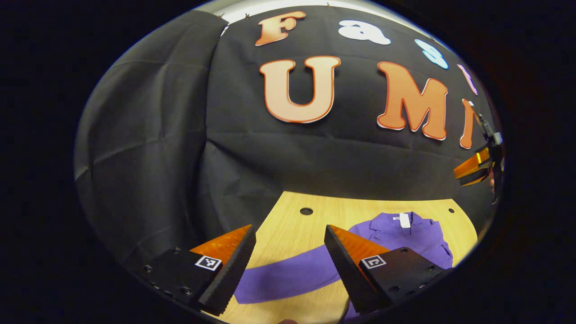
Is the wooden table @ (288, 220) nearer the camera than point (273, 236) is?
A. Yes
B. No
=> B.
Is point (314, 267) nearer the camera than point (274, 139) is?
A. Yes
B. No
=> A.
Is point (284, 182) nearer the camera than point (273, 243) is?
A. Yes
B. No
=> B.
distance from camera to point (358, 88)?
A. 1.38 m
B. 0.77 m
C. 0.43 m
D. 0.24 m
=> C.
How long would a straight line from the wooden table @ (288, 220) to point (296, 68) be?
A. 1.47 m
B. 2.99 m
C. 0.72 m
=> C.
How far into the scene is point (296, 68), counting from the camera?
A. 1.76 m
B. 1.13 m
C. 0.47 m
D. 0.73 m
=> C.
